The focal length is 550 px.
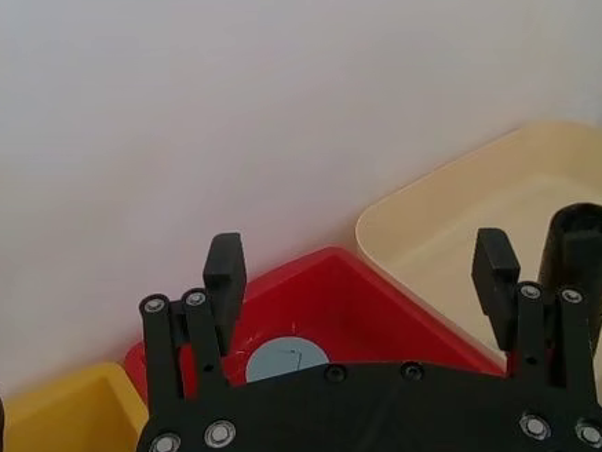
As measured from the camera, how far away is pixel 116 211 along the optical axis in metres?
0.33

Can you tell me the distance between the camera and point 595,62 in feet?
2.10

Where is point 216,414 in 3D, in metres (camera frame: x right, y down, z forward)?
(-0.016, 0.036, 0.109)

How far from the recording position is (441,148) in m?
0.51

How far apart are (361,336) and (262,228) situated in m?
0.12

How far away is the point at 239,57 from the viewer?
0.33 metres

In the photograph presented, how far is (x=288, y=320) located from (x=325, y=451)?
1.096 ft

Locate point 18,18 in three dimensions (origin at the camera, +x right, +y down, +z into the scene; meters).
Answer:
(-0.127, -0.093, 0.249)

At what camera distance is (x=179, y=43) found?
0.30 meters

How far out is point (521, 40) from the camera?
0.51 meters

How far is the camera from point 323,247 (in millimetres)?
465

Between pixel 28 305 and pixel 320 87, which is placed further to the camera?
pixel 320 87

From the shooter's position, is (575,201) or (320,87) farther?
(575,201)

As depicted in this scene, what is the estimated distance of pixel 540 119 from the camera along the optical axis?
2.016ft

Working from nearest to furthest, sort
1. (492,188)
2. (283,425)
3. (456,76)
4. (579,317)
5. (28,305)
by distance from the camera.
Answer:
1. (283,425)
2. (579,317)
3. (28,305)
4. (456,76)
5. (492,188)

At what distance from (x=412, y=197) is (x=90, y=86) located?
0.30m

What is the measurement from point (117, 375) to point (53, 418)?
0.04 meters

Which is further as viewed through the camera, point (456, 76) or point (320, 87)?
point (456, 76)

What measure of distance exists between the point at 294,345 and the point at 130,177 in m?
0.14

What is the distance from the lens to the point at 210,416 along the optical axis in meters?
0.11

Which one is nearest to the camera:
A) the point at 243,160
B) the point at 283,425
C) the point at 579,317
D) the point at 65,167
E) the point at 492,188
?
the point at 283,425

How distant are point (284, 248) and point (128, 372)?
147 mm

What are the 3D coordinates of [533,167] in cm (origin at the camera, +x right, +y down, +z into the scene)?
(27.0, -6.8, 60.8)
